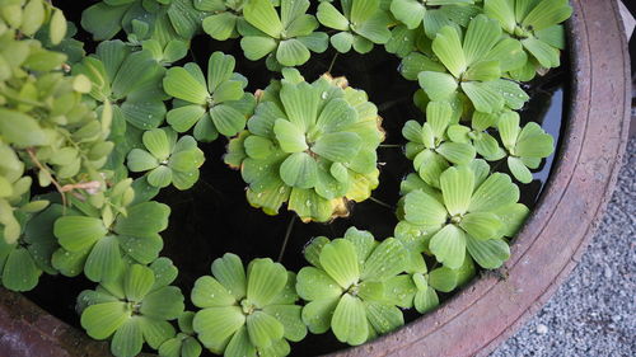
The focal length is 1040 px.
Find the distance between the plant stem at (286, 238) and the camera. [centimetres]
80.9

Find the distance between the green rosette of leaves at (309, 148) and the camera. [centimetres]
79.7

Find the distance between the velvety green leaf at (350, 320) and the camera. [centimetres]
74.4

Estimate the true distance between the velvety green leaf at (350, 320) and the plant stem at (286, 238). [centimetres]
9.8

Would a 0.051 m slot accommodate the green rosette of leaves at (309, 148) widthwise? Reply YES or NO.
NO

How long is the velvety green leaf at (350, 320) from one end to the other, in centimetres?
3.7

